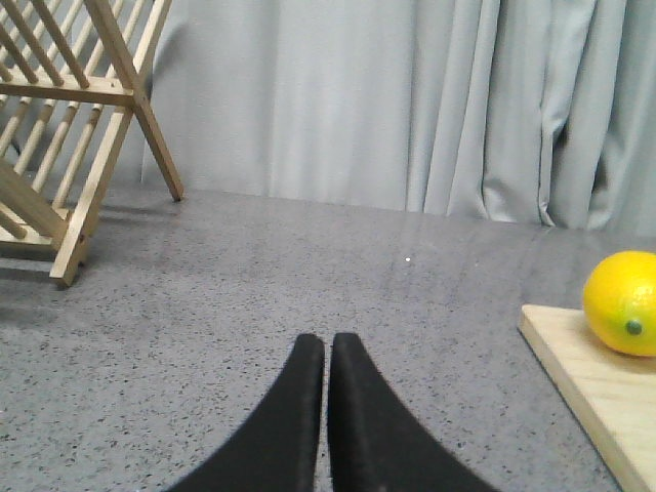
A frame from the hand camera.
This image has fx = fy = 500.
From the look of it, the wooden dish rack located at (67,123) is 0.467 meters from the camera.
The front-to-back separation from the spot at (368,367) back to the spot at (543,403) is 0.211 meters.
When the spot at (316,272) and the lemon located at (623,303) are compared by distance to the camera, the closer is the lemon located at (623,303).
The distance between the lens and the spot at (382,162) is 0.697 meters.
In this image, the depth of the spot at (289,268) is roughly 0.470 meters.
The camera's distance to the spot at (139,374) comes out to 0.293 meters.
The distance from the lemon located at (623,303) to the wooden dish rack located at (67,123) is 0.468 meters.
